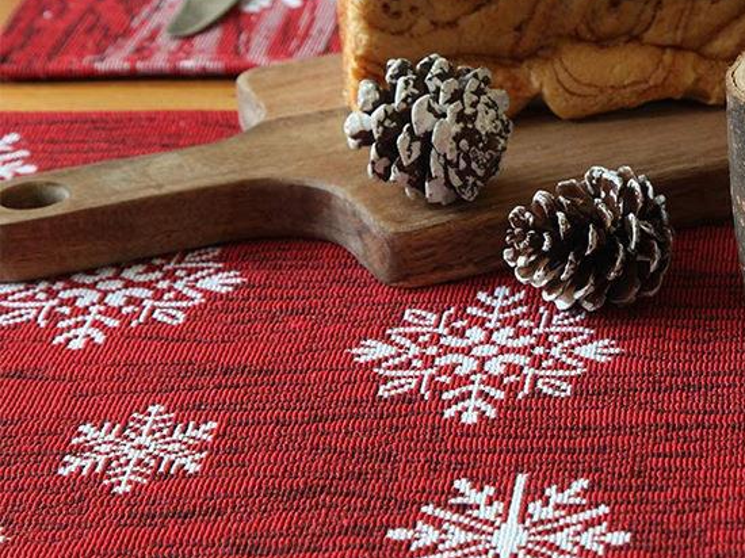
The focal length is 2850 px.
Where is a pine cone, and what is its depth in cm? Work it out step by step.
Pixel: (592, 240)
Edges: (504, 255), (669, 226)
Size in the image = sqrt((669 - 504)**2 + (255 - 226)**2) = 168 px
Physical size ~ 5.1 cm
Distance from the camera = focal length * physical size / size in the image = 2850 * 5.1 / 168 = 86.5 cm
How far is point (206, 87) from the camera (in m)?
1.022
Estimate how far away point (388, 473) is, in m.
0.803
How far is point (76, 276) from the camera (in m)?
0.903
